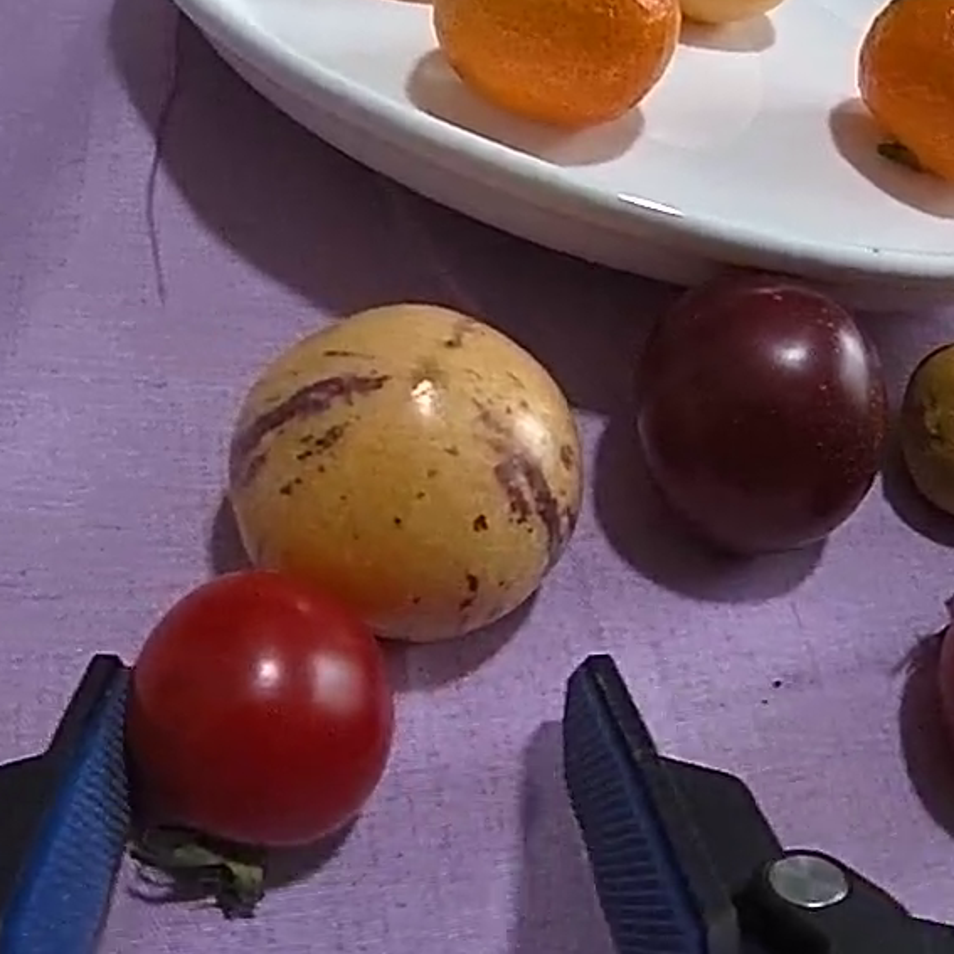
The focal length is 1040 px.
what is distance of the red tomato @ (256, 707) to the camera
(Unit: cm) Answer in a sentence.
In this image, the depth of the red tomato @ (256, 707) is roughly 10.4 cm.
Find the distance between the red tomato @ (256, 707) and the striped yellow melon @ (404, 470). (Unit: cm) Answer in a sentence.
The segment joining the red tomato @ (256, 707) and the striped yellow melon @ (404, 470) has a length of 3.3 cm.
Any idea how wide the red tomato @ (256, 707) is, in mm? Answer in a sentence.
A grasp on the red tomato @ (256, 707) requires a jaw opening of about 30 mm.
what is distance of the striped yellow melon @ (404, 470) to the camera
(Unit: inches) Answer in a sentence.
From the viewpoint of this photo, the striped yellow melon @ (404, 470) is 4.7 in away.
